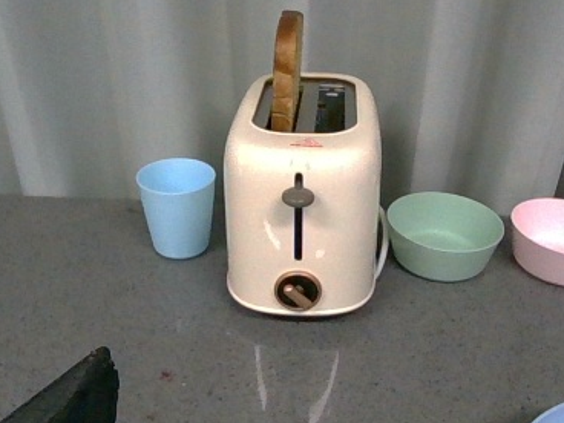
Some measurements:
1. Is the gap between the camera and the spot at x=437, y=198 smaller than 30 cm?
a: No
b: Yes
a
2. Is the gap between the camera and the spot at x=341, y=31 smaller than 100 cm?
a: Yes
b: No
a
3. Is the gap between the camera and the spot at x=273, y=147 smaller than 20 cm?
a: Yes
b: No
b
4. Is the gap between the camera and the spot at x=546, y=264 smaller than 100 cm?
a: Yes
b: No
a
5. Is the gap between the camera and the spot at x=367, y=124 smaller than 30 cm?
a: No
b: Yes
a
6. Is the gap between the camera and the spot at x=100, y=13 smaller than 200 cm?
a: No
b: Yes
b
